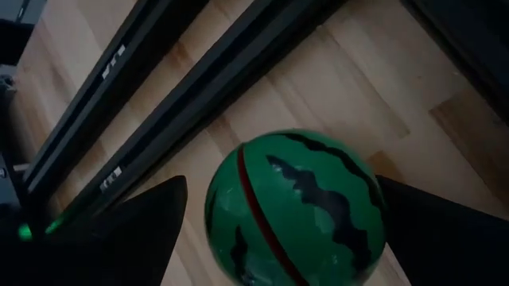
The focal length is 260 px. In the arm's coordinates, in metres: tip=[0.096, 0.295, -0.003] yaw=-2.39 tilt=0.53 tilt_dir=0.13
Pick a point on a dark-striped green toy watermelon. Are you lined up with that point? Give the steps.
Dark-striped green toy watermelon: at (294, 203)
Where the gripper would land: (280, 190)
Error right in the image: about 0.018 m
Error up in the image: about 0.004 m
Image right, in the arm's axes = (cos(yaw), sin(yaw)) = (cos(-2.39), sin(-2.39)) = (-0.731, -0.683)
Image up, in the arm's axes = (-sin(yaw), cos(yaw)) = (0.683, -0.731)
Move = error right * image right + error up * image up = 0.018 * (-0.731, -0.683) + 0.004 * (0.683, -0.731) = (-0.010, -0.015) m
Goal = tip + move = (0.096, 0.295) + (-0.010, -0.015) = (0.086, 0.280) m
Distance to move = sqrt((-0.010)^2 + (-0.015)^2) = 0.018 m
Lined up (within 0.02 m)? 0.018 < 0.02, so yes
